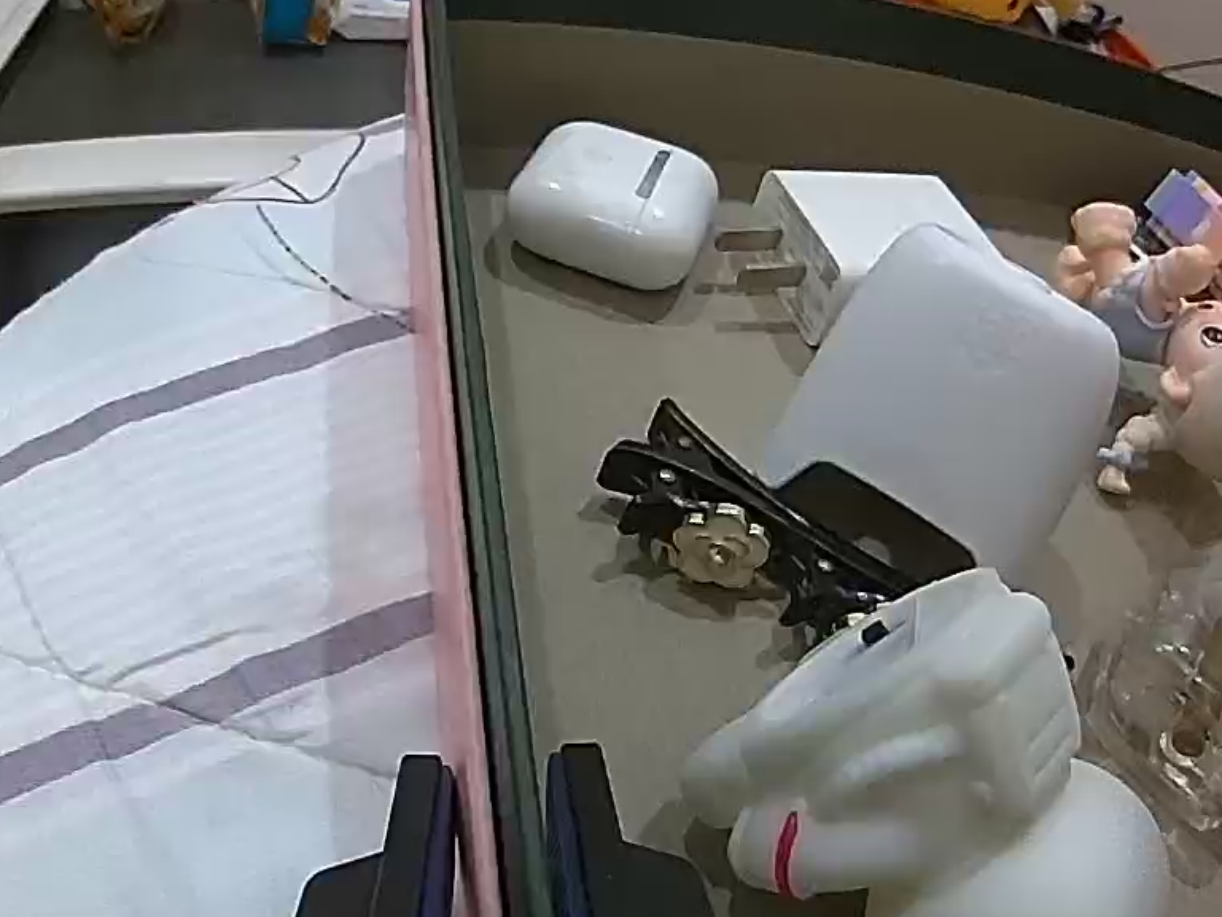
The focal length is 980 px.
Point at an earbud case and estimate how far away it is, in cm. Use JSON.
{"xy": [611, 201], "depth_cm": 19.6}
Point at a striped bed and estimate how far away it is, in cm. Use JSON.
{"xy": [67, 631], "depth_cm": 15.1}
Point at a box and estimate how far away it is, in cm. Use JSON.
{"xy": [457, 440], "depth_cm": 11.8}
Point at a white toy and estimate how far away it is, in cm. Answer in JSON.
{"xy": [958, 806], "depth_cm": 10.5}
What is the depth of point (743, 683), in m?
0.15
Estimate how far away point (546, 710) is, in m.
0.15
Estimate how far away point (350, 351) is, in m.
0.19
